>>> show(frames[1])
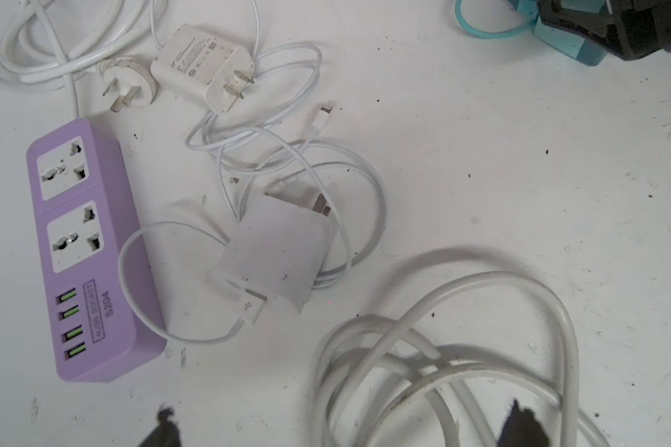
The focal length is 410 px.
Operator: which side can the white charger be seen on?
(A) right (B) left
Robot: B
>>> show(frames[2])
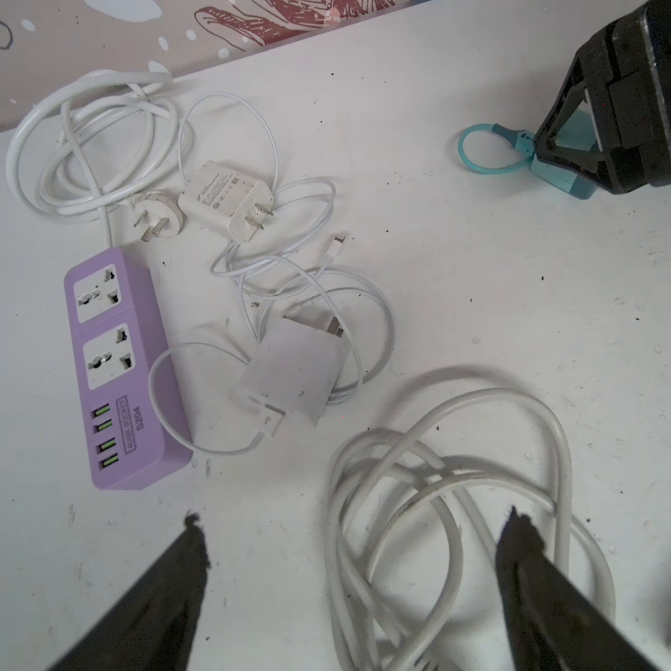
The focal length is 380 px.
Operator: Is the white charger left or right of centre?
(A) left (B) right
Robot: A
